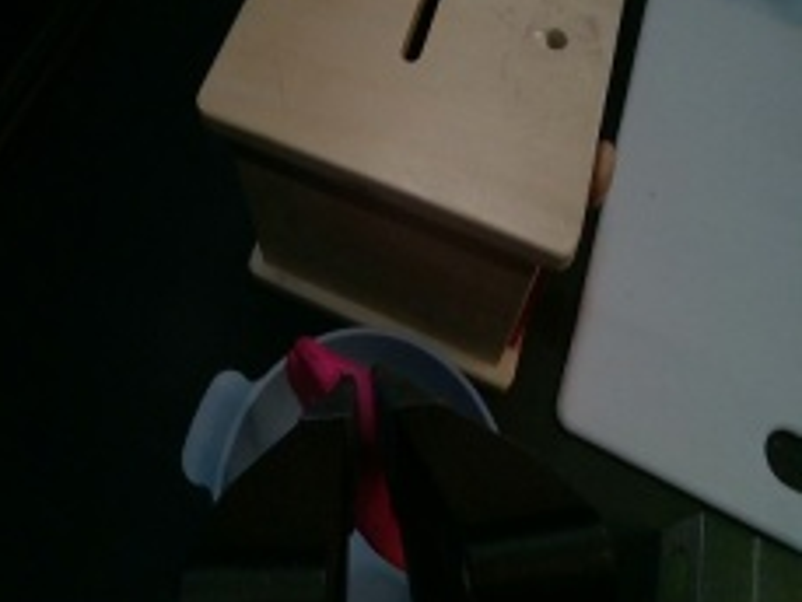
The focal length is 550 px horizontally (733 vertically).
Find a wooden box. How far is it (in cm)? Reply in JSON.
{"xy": [411, 82], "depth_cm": 23.7}
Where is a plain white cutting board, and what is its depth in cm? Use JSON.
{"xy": [684, 355], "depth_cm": 30.5}
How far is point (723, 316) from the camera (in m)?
0.312
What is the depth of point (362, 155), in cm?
22.5
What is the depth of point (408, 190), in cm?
21.8
